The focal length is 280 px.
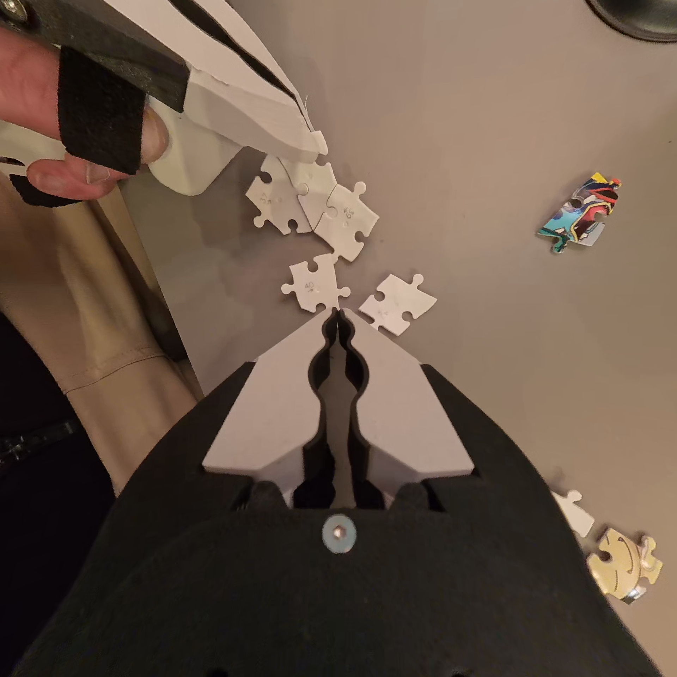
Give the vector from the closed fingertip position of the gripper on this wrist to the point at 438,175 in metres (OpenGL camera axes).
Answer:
(0.054, 0.073, -0.001)

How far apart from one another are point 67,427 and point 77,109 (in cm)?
15.2

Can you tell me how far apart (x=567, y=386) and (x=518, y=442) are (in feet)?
0.124

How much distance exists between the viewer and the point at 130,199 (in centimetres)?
16.8

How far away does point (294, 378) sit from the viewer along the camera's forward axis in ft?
0.292

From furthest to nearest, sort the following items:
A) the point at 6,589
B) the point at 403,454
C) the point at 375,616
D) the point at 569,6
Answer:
the point at 569,6 → the point at 6,589 → the point at 403,454 → the point at 375,616

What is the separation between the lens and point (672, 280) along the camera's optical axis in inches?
5.60

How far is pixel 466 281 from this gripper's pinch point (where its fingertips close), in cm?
6.9

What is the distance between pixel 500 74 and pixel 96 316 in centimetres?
27.8

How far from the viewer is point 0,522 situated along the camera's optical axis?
0.388ft

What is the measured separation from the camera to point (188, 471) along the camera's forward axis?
63 mm

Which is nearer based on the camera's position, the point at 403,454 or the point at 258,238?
the point at 403,454

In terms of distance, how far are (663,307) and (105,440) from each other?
1.014 feet

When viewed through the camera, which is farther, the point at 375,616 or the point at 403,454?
the point at 403,454

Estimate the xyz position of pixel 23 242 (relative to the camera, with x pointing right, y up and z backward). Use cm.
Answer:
(-20.1, 6.1, -18.1)

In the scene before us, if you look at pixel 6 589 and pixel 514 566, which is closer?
pixel 514 566

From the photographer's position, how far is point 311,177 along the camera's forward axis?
6.00 inches

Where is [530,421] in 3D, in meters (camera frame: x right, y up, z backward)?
(0.100, -0.043, -0.147)

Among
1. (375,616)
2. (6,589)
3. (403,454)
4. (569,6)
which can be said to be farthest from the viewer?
(569,6)

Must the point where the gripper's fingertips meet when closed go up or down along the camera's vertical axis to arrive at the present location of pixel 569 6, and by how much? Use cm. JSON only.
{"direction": "up", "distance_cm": 15.8}

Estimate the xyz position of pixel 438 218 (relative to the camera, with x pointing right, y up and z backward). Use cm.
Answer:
(5.4, 6.5, -15.3)

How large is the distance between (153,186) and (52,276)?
9.1 cm

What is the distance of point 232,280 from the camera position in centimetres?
16.2

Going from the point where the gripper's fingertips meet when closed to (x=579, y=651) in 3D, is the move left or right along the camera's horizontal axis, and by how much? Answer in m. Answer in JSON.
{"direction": "right", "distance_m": 0.032}

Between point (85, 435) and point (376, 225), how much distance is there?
0.663 ft

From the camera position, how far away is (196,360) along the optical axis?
16.3cm

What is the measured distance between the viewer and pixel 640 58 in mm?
145
